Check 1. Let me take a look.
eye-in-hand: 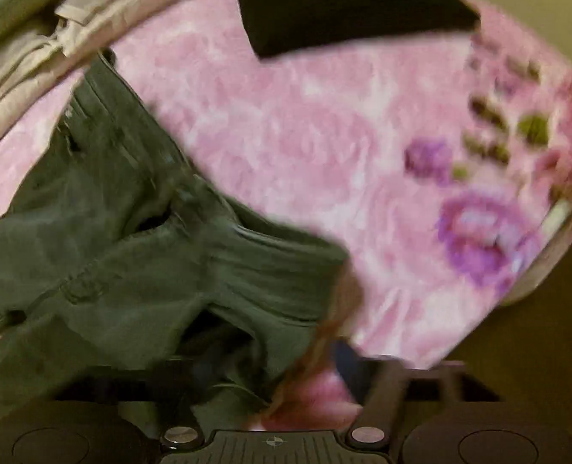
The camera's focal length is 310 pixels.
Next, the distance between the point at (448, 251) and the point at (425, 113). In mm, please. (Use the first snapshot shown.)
152 millimetres
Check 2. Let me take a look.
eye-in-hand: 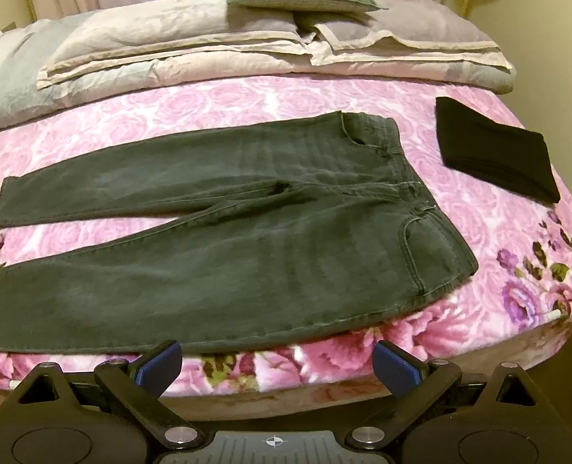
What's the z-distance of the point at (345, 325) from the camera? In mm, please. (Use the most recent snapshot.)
383 millimetres
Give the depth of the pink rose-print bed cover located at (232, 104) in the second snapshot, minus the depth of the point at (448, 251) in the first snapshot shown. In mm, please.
454 millimetres
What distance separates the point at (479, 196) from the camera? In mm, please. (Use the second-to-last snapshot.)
237 millimetres
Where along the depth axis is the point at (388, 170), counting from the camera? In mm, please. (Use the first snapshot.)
264 millimetres
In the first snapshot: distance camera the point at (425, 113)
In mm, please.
285 millimetres
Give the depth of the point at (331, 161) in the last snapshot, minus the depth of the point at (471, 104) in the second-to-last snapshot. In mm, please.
274 millimetres
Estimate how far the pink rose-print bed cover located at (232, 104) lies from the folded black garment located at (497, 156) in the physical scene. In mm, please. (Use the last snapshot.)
627 millimetres
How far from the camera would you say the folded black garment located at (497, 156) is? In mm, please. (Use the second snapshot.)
598 millimetres
